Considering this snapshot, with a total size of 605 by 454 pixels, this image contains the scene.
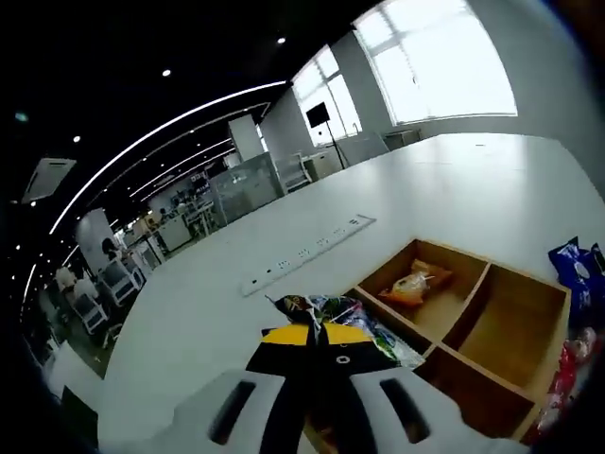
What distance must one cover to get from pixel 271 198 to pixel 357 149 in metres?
0.749

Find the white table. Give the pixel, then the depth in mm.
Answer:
(454, 180), 421 mm

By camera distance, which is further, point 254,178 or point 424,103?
point 424,103

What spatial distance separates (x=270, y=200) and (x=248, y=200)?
0.467 feet

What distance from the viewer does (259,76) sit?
10.107 ft

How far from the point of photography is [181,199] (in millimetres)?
5167

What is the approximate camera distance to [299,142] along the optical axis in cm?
463.6

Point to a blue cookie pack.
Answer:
(577, 274)

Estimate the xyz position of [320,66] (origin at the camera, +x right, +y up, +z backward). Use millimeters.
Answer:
(133, 2974, -2704)

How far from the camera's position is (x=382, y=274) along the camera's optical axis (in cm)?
19.3

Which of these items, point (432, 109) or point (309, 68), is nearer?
point (432, 109)

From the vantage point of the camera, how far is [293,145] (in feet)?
16.167

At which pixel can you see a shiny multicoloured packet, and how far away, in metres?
(317, 307), 0.114 metres

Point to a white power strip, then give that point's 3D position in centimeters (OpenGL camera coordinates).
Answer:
[307, 253], at (-1.1, -4.4, -36.3)

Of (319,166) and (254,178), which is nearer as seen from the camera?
(254,178)

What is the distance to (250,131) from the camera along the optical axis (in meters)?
4.802

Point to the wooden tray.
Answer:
(492,276)

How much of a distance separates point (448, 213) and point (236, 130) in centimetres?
564.2

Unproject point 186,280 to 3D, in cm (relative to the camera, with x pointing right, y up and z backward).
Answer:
(-34.6, -13.7, -44.7)

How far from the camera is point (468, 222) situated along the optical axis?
255 millimetres

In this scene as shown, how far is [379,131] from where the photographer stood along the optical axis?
2549 millimetres

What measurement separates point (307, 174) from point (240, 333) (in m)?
3.108

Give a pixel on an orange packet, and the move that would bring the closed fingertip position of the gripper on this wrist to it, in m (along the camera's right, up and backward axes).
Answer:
(413, 285), offset (0.102, -0.004, -0.050)
